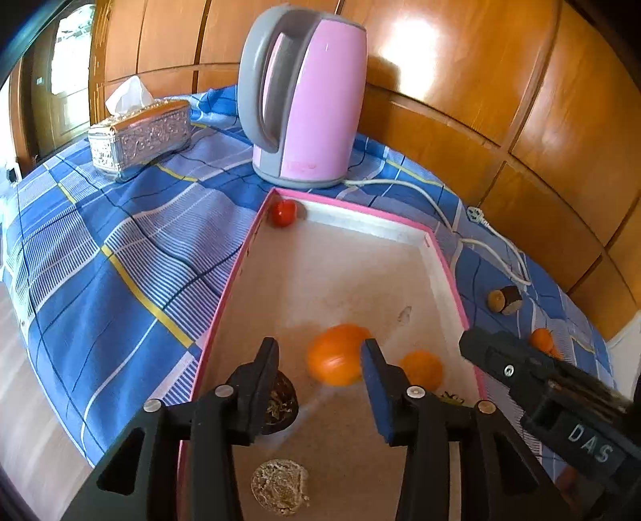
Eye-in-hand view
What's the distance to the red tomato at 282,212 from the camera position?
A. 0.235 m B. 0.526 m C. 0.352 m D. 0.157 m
A
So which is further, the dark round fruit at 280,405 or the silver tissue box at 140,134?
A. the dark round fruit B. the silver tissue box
B
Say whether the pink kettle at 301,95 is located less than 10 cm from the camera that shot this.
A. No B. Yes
A
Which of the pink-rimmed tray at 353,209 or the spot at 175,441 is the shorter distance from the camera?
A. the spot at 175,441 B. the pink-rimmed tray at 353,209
A
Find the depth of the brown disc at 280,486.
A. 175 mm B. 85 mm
B
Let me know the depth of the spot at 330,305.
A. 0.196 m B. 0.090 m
A
